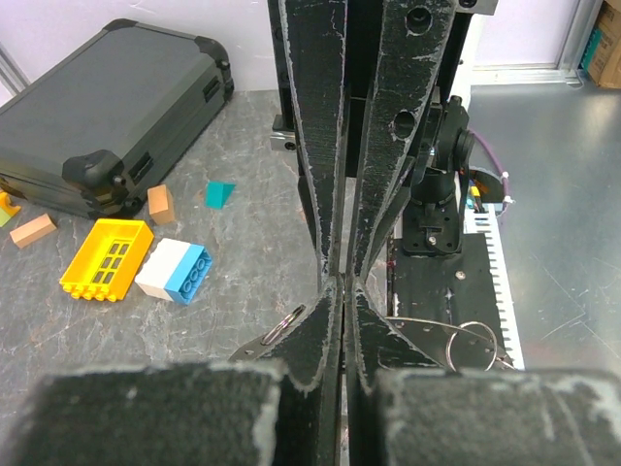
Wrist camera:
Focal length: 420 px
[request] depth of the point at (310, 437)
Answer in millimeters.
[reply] 53 mm
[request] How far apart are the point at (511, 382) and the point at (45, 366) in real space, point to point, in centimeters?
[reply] 55.8 cm
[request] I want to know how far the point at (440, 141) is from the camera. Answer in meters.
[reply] 0.419 m
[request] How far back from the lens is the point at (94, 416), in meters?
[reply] 0.033 m
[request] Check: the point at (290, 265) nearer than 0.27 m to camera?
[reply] no
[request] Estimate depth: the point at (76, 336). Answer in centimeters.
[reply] 49.9 cm
